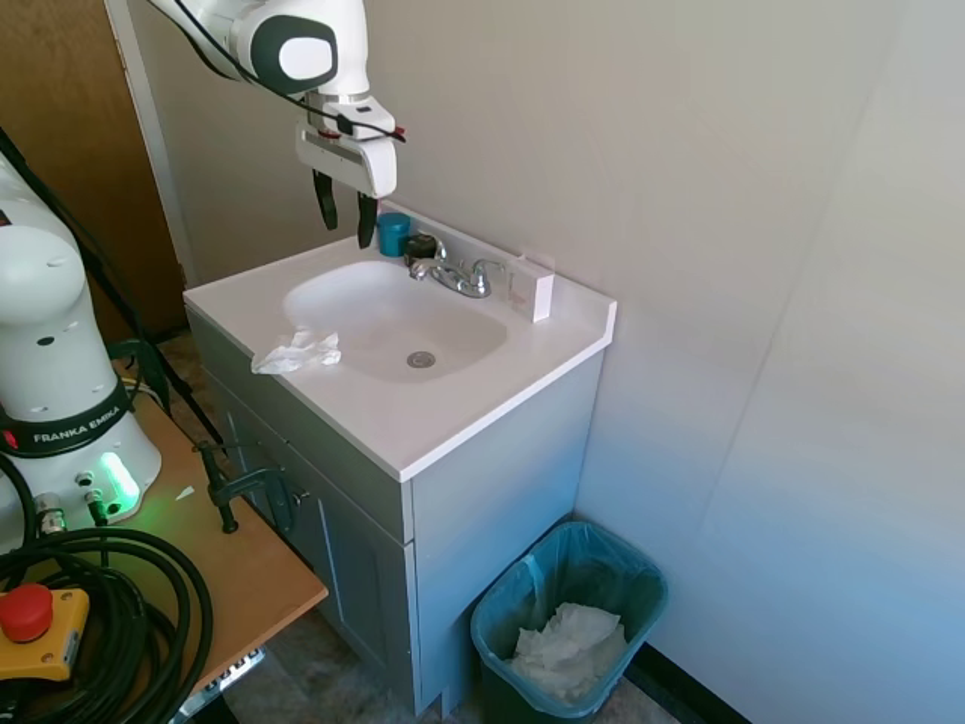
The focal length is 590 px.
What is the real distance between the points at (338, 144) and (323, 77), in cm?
11.3
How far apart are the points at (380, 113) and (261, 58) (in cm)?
16.5
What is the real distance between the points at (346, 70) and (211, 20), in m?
0.16
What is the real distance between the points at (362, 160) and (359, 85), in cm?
9.5
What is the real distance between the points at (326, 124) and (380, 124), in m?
0.07
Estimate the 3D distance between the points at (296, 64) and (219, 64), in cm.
12.1
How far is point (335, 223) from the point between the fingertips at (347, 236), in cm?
4.0
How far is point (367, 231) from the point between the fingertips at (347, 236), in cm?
5.8
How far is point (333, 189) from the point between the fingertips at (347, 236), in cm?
7.4
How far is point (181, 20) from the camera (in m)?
0.70
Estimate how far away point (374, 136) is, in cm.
79.4
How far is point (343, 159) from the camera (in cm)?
83.5
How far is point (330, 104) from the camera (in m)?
0.78
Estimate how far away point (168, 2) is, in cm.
67.8
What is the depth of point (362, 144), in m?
0.78
